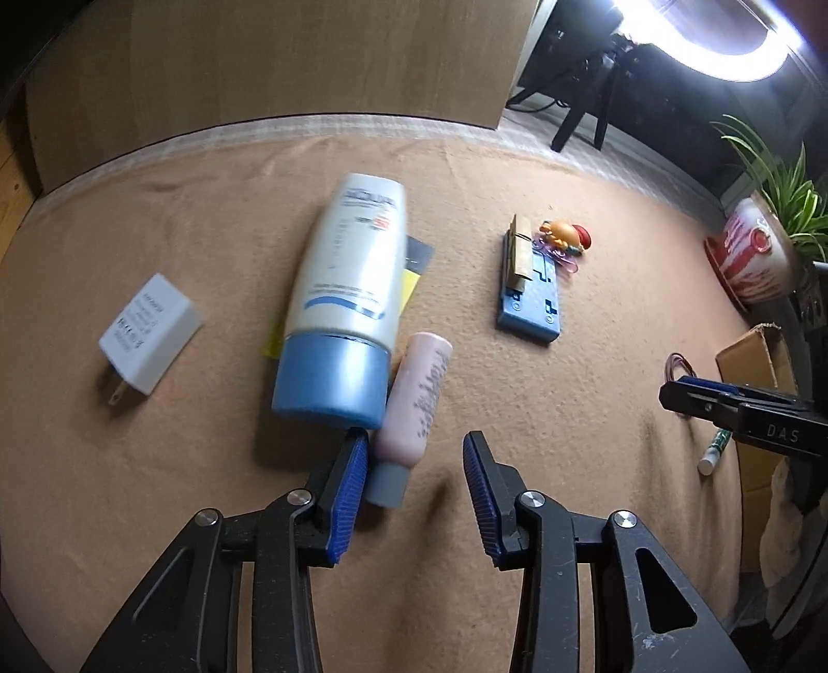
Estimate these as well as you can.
How long is the pink tube at pixel (x=401, y=440), as best you can tell?
=> 0.071 meters
Width of the pink tube at pixel (x=401, y=440) please.
=> 0.018 meters
If I'm looking through this camera, how far away is the blue strip at pixel (x=317, y=300)?
=> 0.118 meters
Find the depth of the blue block at pixel (x=530, y=311).
=> 0.166 meters
